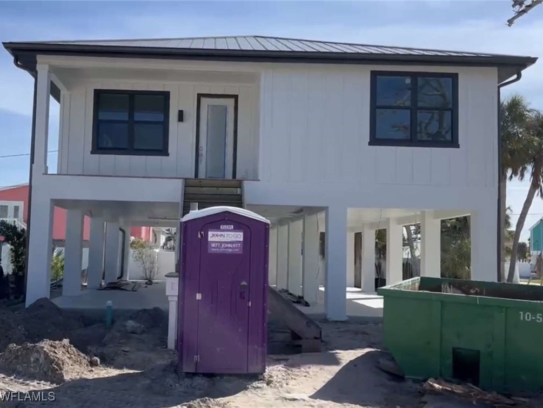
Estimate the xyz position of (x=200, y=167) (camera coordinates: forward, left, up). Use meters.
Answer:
(15.22, 1.75, 0.89)

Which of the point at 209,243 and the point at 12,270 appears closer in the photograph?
the point at 209,243

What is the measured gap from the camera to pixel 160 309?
524 inches

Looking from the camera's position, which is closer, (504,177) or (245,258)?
(245,258)

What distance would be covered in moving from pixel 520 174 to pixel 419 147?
48.6 ft

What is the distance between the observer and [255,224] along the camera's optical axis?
26.0 feet

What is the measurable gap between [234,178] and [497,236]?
6169 millimetres

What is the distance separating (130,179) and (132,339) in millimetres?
4146

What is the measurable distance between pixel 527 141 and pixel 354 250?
833 centimetres

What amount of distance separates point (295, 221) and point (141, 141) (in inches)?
224

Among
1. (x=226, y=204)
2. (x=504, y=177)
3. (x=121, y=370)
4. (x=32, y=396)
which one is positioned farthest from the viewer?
(x=504, y=177)

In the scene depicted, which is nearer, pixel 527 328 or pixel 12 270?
pixel 527 328

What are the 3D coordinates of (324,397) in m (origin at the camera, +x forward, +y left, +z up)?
(7.32, -0.62, -2.28)

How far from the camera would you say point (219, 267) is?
7804 mm

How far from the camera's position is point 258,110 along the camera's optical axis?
14.7m

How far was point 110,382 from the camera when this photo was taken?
767 cm

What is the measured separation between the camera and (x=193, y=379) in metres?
7.64

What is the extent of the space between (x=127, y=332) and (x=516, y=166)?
64.8ft

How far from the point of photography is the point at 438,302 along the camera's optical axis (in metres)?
7.70

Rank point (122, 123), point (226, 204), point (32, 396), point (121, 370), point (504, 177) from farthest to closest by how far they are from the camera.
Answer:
point (504, 177), point (122, 123), point (226, 204), point (121, 370), point (32, 396)

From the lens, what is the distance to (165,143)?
15003 millimetres

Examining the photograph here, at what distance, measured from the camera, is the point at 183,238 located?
7.76 m

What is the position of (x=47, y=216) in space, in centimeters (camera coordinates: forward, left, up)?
(1323, 476, -27)
